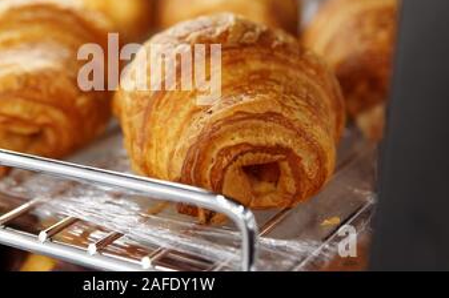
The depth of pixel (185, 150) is 47.4 cm.
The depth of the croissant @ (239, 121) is 46.8 cm.
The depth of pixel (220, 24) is 50.0 cm.
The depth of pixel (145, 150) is 49.6 cm.
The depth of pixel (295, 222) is 48.9 cm.
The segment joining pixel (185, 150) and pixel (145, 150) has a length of 2.7 cm.
